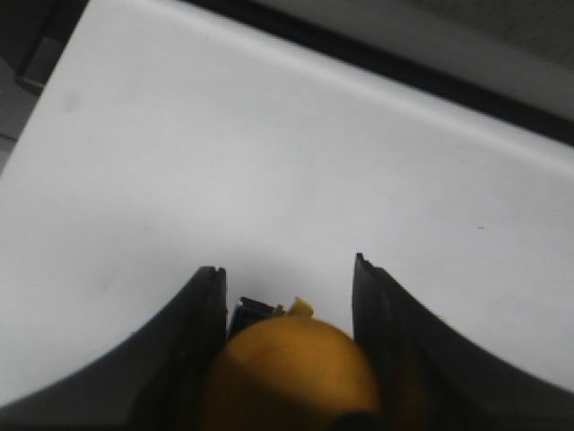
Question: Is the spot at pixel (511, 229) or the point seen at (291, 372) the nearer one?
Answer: The point seen at (291, 372).

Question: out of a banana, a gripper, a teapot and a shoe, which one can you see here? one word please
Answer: gripper

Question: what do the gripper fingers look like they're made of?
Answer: they look like black plastic or rubber.

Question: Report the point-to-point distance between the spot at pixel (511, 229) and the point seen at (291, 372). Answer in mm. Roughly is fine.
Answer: 185 millimeters.

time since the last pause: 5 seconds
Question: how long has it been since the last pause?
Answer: 5 seconds

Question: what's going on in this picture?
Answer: a blurry orange object sits between two dark gripper fingers, over a plain pale surface with a dark strip along its top edge.

